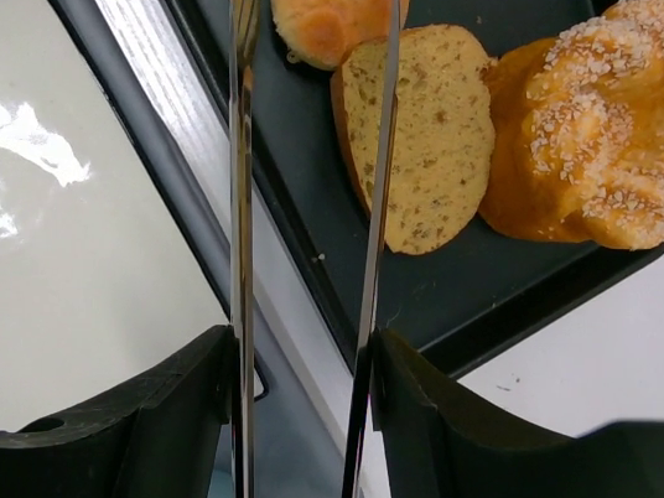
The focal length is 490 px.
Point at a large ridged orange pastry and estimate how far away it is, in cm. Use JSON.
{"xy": [600, 104], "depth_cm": 20.5}
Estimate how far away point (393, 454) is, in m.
0.114
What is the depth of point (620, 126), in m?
0.236
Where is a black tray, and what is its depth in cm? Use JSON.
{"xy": [462, 302], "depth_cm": 29.8}
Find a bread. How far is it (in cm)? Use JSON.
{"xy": [442, 148], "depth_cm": 23.6}
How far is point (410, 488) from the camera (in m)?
0.093
